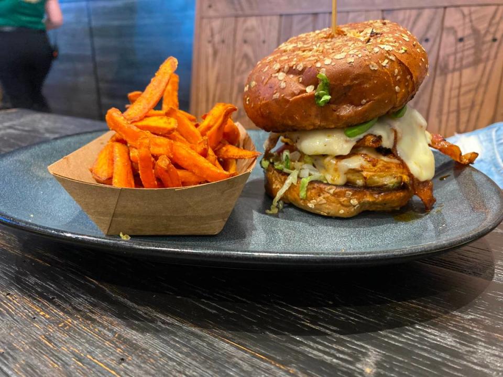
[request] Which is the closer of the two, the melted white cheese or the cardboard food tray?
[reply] the cardboard food tray
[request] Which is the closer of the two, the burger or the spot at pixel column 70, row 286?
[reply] the spot at pixel column 70, row 286
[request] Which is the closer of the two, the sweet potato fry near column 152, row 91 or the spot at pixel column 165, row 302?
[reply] the spot at pixel column 165, row 302
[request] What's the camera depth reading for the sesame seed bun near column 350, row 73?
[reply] 372 mm
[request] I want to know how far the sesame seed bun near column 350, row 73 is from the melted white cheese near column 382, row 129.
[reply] 46 mm
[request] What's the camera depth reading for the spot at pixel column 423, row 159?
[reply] 402 mm
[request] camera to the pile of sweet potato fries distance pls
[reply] 357 mm
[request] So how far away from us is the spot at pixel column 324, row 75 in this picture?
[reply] 375 mm
